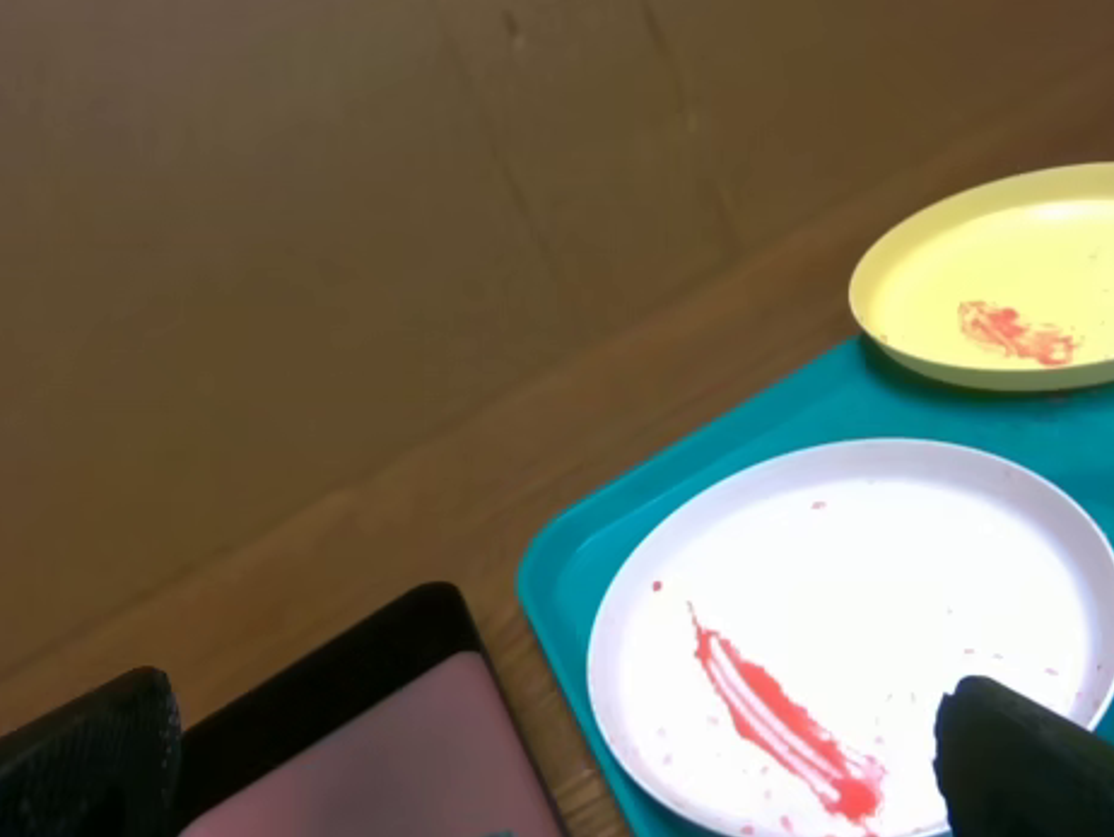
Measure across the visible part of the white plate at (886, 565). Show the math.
Actual size ≈ 18.4 cm
Edges: (649, 793), (1057, 490)
Apparent size = √((1057 − 649)² + (793 − 490)²) = 508 px
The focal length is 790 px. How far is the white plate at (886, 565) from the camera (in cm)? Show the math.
Distance = focal length × actual size / apparent size = 790 × 18.4 / 508 = 28.6 cm
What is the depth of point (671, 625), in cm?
33.5
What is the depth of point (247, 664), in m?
0.472
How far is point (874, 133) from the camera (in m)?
0.646
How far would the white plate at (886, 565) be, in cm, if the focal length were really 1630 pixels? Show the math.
Distance = focal length × actual size / apparent size = 1630 × 18.4 / 508 = 59.0 cm
